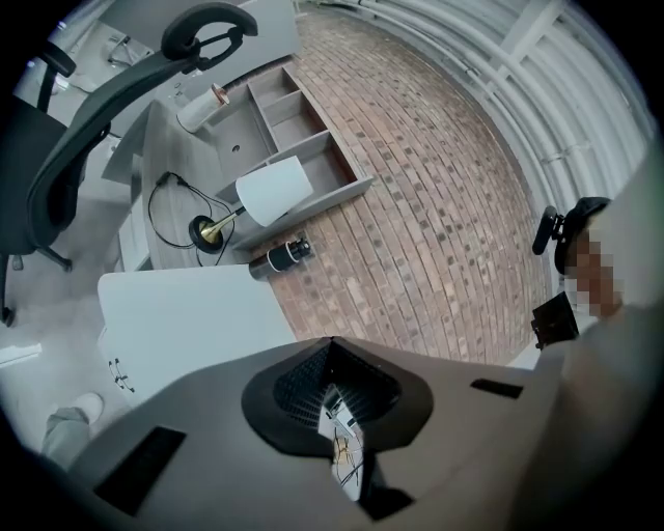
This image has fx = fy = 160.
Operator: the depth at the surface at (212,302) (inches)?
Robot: About 13.6 in
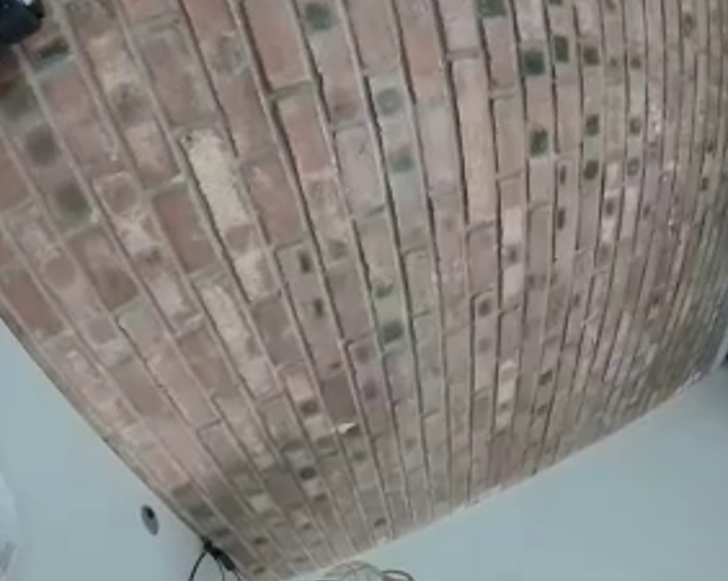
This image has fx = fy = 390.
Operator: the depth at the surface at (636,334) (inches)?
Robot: About 36.2 in
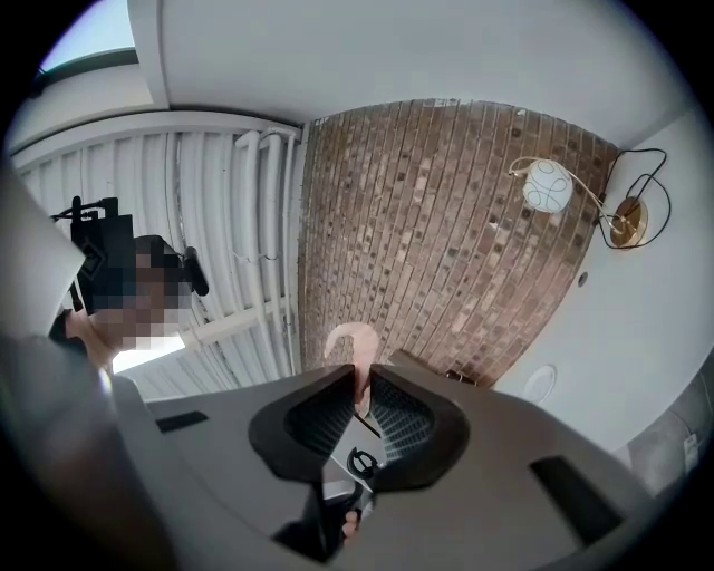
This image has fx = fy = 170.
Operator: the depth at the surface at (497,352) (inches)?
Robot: About 25.2 in
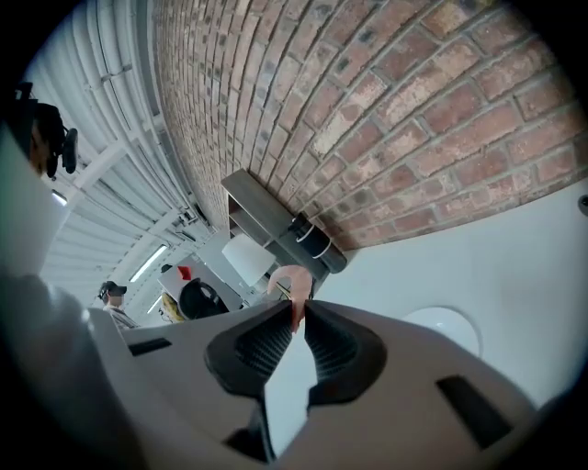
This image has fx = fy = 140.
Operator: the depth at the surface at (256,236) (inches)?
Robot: About 29.7 in
